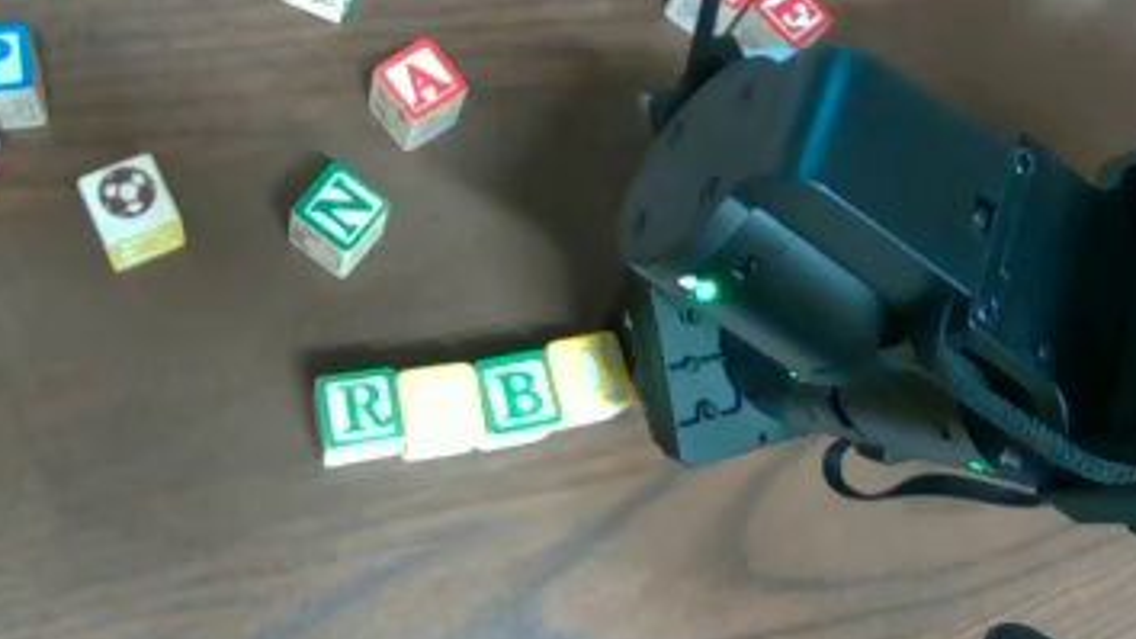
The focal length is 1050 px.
Prompt: What's the spatial distance between the plain block @ column 129, row 200 and the pale yellow cube @ column 592, row 383? Reply in plain English.
Response: The distance is about 7.6 inches.

Prompt: Find the true width of the plain block @ column 129, row 200. Reply in plain English.
Response: It's about 1.1 inches across.

